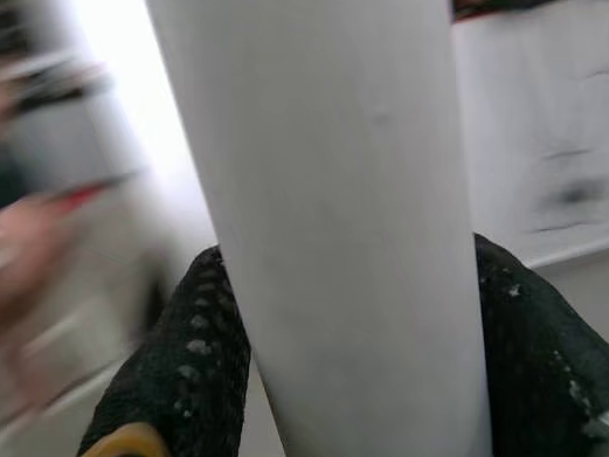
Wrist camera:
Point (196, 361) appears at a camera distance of 0.064 metres.
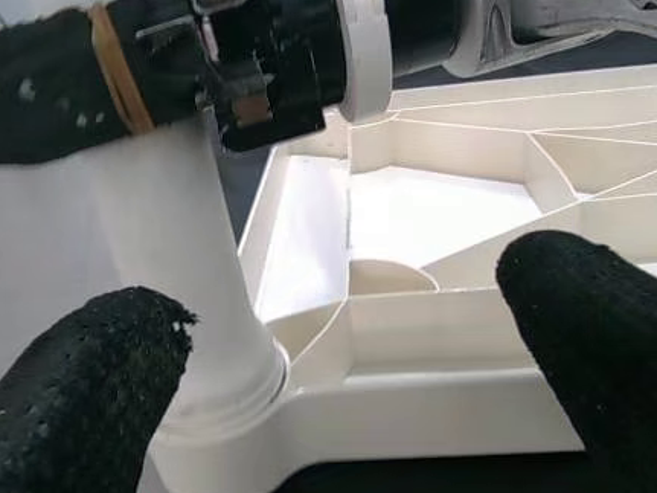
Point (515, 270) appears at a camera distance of 0.099 metres.
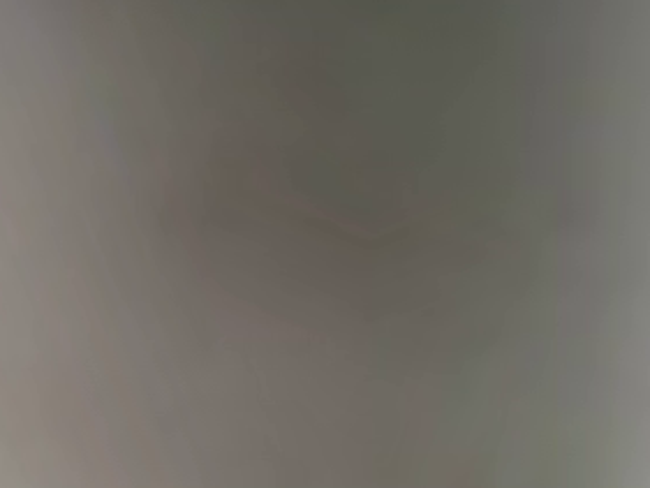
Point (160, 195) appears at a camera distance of 0.049 metres.
